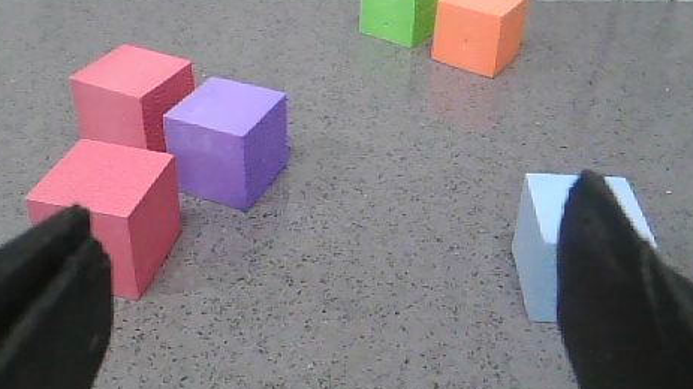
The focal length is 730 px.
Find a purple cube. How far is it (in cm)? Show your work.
Location: (228, 139)
Endpoints: (212, 199), (238, 82)
Apparent size = sqrt((238 - 212)^2 + (199 - 82)^2) = 120 px
Actual size ≈ 8.1 cm
Distance from the camera = focal length * actual size / apparent size = 730 * 8.1 / 120 = 49.3 cm
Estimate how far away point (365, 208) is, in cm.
49.0
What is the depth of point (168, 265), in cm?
44.0
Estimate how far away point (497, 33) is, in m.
0.627
